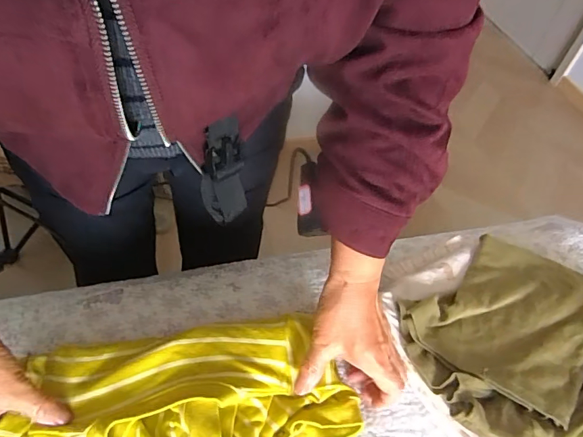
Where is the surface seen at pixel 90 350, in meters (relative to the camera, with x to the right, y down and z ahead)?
(-0.205, 0.135, 0.419)

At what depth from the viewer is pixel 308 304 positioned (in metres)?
0.514

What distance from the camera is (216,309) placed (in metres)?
0.495

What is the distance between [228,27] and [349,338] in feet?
0.884

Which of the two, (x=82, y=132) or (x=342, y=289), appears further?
(x=342, y=289)

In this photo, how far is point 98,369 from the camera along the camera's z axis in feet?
1.315

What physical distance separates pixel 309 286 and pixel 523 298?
0.796ft

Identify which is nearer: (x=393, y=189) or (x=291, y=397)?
(x=393, y=189)

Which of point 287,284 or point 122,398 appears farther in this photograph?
point 287,284

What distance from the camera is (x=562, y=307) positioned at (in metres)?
0.483

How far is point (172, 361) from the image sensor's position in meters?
0.393

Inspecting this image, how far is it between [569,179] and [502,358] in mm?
1636

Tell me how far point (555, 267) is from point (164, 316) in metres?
0.474

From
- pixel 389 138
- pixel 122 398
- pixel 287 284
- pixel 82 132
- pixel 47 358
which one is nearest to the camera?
pixel 82 132

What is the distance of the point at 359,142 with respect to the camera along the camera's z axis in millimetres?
349

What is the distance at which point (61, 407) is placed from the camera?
0.363 m

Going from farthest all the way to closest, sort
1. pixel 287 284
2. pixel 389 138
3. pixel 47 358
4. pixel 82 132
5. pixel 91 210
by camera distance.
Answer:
1. pixel 287 284
2. pixel 91 210
3. pixel 47 358
4. pixel 389 138
5. pixel 82 132

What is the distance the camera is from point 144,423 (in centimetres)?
37.0

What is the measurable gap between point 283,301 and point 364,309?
5.88 inches

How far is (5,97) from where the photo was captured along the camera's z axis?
0.209 m

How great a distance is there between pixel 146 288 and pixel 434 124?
37.0 centimetres

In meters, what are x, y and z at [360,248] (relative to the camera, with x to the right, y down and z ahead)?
(0.058, 0.027, 0.367)

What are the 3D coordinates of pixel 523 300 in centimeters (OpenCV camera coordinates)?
(25.9, 9.4, 48.6)
